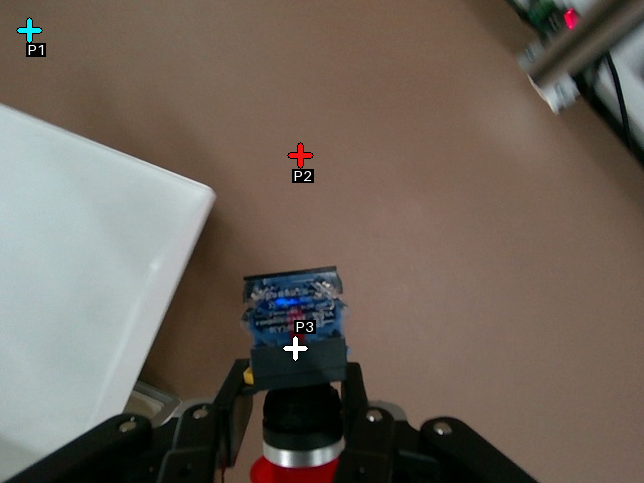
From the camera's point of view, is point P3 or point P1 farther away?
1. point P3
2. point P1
2. point P1
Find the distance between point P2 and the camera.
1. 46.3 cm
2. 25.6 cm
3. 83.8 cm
1. 46.3 cm
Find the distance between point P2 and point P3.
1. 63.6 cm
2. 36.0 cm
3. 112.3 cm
2. 36.0 cm
